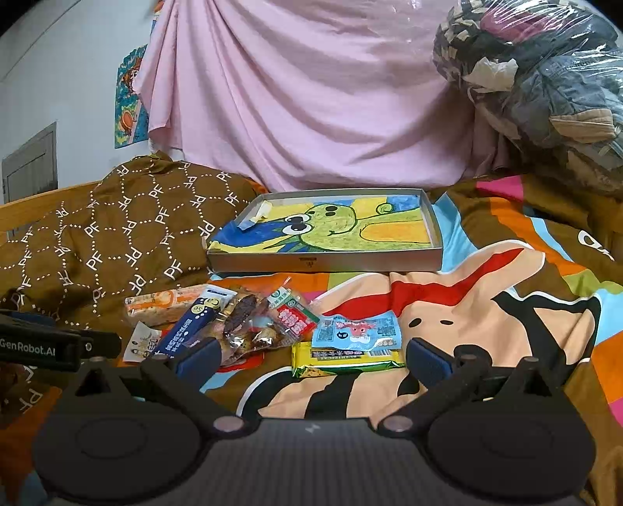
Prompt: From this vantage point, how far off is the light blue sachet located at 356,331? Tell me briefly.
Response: Approximately 29.2 centimeters.

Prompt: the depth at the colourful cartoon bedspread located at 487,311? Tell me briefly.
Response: Roughly 24.7 centimeters from the viewpoint.

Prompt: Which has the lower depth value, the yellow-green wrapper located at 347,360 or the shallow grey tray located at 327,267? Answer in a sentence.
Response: The yellow-green wrapper is nearer the lens.

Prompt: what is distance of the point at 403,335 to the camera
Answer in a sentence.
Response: I'd say 28.2 centimeters.

